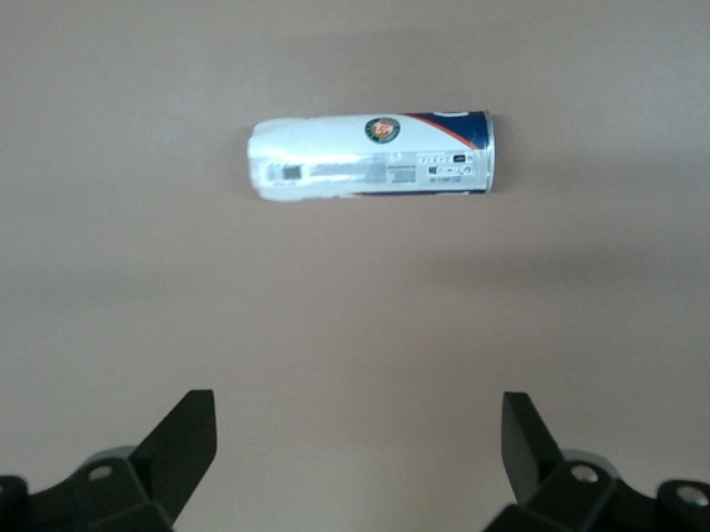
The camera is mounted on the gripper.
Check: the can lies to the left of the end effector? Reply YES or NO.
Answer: NO.
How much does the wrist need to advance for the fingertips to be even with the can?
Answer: 25.4 cm.
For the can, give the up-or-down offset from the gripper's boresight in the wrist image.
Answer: 10.8 cm up.
